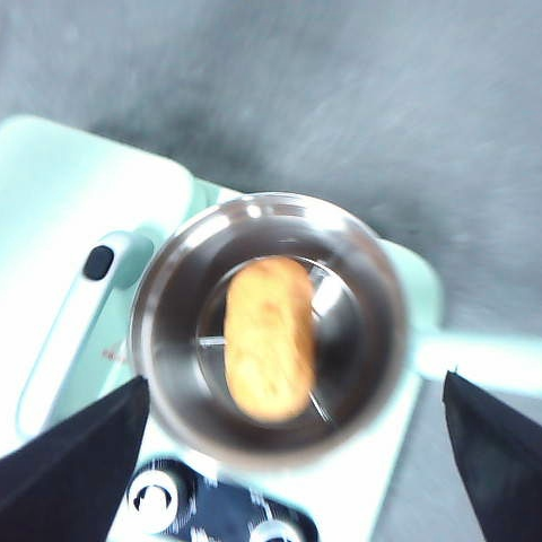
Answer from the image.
State the distance between the gripper fingertips and the potato.
1: 15.0 cm
2: 21.6 cm
3: 10.3 cm
1: 15.0 cm

